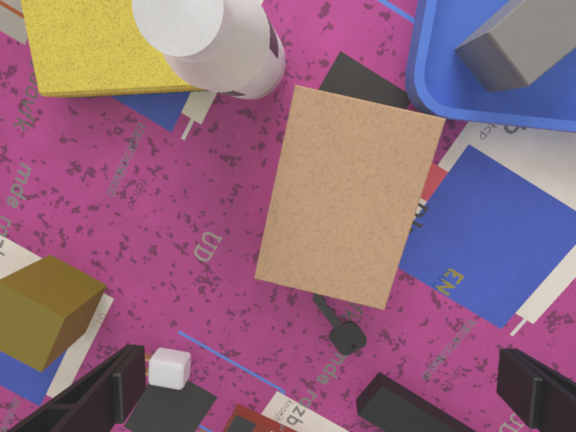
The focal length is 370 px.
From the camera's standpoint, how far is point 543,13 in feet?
0.560

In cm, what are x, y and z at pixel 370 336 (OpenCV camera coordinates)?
(6.0, 8.9, 27.5)

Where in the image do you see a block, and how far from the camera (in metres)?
[520, 42], 0.175 metres

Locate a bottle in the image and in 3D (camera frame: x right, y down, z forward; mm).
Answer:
(215, 43), at (-24, -58, 125)

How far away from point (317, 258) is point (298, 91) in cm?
9.5

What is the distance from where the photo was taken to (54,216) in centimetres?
27.4

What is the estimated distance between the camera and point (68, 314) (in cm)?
24.2

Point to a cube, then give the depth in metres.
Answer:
(46, 310), 0.238 metres

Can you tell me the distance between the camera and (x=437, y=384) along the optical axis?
0.920 feet

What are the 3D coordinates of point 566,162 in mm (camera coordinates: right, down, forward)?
(173, -34, 233)

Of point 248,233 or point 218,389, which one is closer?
point 248,233

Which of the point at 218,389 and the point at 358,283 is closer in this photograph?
the point at 358,283

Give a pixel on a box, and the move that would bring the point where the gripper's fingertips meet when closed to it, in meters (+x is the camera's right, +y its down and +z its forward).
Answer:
[346,195], offset (0.023, -0.057, 0.099)

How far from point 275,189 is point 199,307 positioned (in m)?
0.125

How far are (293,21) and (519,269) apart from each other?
21.9 cm

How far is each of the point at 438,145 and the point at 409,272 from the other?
0.289 ft

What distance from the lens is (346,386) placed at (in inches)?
11.34

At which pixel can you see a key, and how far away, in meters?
(342, 330), 0.273 meters

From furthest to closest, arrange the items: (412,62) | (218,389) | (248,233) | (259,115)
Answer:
(218,389)
(248,233)
(259,115)
(412,62)

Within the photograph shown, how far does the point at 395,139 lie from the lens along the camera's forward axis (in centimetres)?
20.0

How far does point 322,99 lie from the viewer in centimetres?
19.9

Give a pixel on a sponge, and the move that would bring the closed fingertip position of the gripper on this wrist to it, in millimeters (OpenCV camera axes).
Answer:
[94,51], offset (-122, -141, 105)

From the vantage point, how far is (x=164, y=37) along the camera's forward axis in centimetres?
12.1
